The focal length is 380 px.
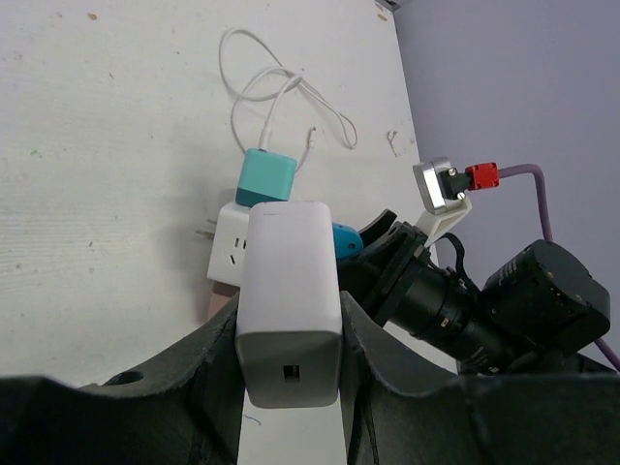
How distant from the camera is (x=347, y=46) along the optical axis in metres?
0.57

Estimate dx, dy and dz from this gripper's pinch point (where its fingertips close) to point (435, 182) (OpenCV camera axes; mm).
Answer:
(95, -63, 127)

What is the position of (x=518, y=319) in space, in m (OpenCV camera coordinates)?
(0.143, 0.059, 0.265)

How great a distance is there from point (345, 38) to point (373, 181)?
22.1cm

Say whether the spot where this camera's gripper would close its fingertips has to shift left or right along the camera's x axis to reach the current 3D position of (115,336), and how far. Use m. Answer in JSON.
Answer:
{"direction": "left", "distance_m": 0.137}

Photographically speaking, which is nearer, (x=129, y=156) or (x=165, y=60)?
(x=129, y=156)

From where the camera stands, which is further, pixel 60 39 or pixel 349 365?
pixel 60 39

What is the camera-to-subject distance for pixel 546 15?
593 millimetres

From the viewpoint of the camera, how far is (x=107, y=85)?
29.5 centimetres

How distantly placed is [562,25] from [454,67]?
16.9 centimetres

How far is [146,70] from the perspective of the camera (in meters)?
0.32

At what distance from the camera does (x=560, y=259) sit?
26.4 cm

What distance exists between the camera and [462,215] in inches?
11.02

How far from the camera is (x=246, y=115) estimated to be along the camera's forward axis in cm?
39.7

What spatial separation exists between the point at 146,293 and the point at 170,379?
246 mm

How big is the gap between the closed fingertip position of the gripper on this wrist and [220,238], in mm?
165

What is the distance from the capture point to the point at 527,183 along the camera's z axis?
62.6 cm

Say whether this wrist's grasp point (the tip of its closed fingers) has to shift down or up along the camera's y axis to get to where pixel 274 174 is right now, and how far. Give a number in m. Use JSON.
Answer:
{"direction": "up", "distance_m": 0.071}

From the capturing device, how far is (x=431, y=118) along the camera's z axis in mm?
726

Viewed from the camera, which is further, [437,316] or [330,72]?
[330,72]

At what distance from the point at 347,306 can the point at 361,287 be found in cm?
15.5

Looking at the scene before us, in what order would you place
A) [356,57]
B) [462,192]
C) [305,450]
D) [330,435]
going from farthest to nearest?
1. [356,57]
2. [330,435]
3. [305,450]
4. [462,192]

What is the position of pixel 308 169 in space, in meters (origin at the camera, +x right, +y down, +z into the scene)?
(-0.009, -0.080, 0.457)

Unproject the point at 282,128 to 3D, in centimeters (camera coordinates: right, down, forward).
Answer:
(-3.9, -12.4, 43.5)

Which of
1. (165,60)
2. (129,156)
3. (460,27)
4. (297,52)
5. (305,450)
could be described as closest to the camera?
(129,156)

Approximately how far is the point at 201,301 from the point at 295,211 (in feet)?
0.73

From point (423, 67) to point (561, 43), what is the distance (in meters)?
0.23
